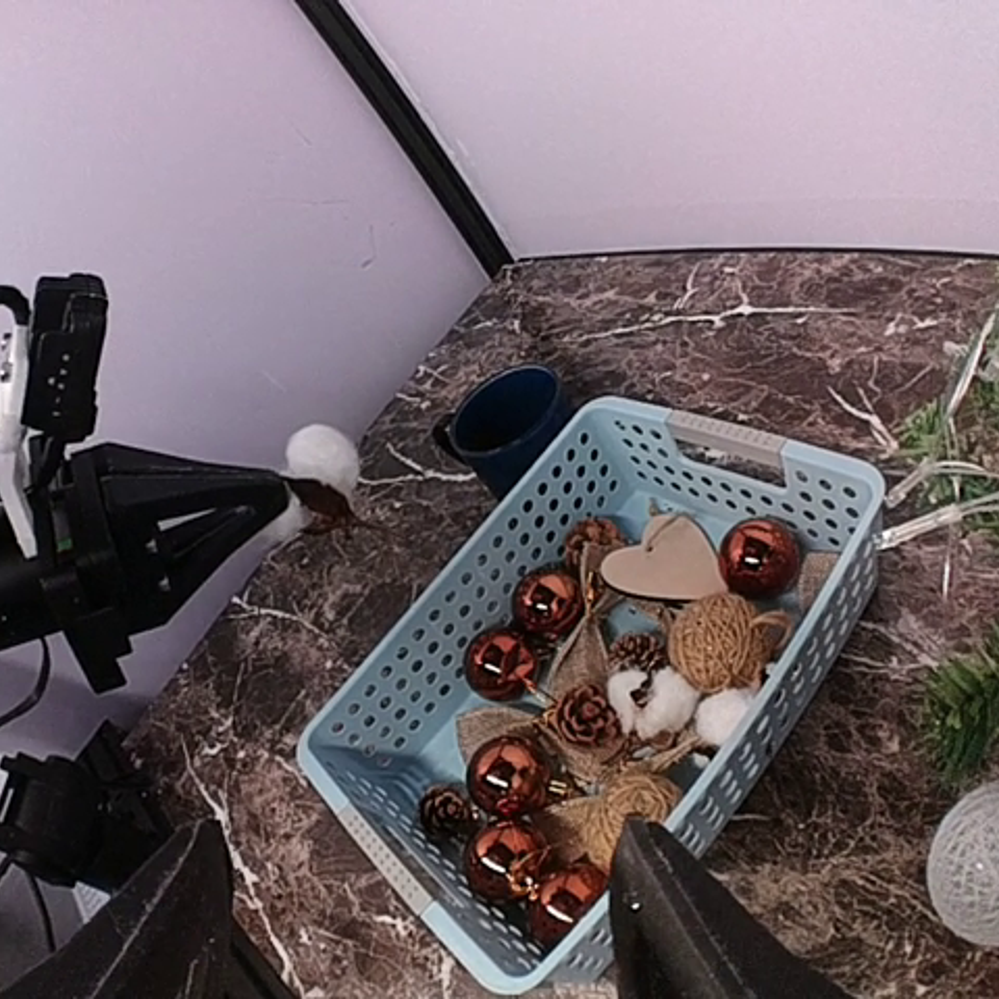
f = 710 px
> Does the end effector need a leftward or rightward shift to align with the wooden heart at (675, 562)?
Going by the photo, right.
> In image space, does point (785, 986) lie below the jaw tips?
Yes.
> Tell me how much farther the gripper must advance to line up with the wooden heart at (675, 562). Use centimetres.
About 29.4 centimetres along the axis.
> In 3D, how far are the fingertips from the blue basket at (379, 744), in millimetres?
Around 347 millimetres to the blue basket at (379, 744).
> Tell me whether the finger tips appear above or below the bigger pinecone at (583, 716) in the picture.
The finger tips appear below the bigger pinecone at (583, 716) in the picture.
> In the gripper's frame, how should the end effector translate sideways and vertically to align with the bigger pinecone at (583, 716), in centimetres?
To line the gripper up with the bigger pinecone at (583, 716) in its own frame, it should move 8.7 centimetres to the right and 17.1 centimetres down.
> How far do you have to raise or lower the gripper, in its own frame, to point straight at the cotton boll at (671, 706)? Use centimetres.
The TCP, moving up or down in the gripper frame to center on the cotton boll at (671, 706), needs to go 14.8 centimetres down.
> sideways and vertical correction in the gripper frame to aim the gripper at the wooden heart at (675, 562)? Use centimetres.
To line the gripper up with the wooden heart at (675, 562) in its own frame, it should move 15.4 centimetres to the right and 12.4 centimetres down.
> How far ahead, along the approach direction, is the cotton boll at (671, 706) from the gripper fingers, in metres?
About 0.193 metres, forward only.
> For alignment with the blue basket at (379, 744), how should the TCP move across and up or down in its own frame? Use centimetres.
The alignment correction needed for the blue basket at (379, 744) in gripper coordinates is 2.5 centimetres to the left and 23.2 centimetres down.
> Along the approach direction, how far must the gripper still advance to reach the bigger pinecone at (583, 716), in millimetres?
Close to 214 millimetres.
